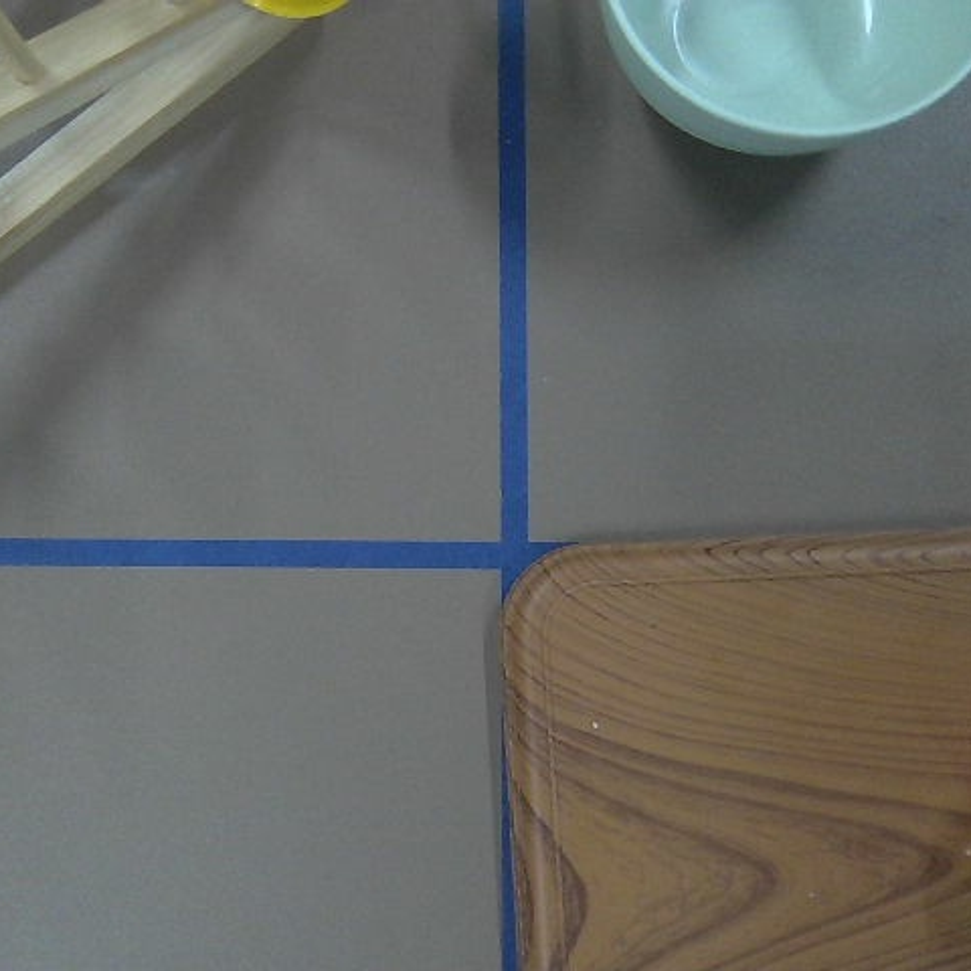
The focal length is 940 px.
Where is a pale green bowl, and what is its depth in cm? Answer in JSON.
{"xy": [757, 75], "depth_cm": 34.8}
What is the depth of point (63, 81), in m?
0.295
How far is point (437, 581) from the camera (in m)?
0.342
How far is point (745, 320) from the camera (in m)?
0.346
